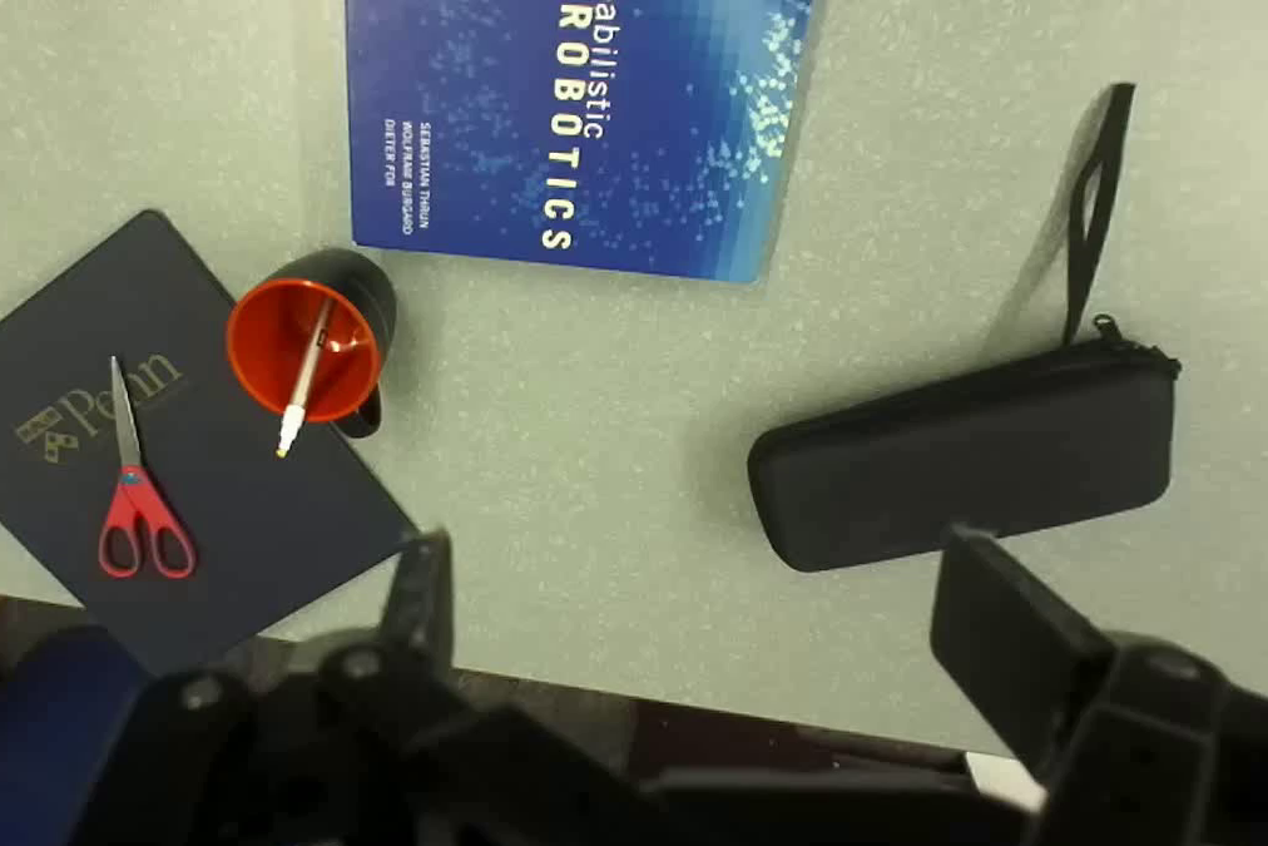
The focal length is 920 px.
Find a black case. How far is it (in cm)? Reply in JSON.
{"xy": [971, 456], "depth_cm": 53.6}
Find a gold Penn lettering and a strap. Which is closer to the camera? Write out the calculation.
Gold Penn lettering: pixel (157, 372), depth ≈ 62.7 cm
Strap: pixel (1083, 270), depth ≈ 51.9 cm
Depths: 51.9 < 62.7
Closer to the camera: strap
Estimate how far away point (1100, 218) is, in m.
0.506
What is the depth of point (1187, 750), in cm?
9.2
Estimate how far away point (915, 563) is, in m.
0.639
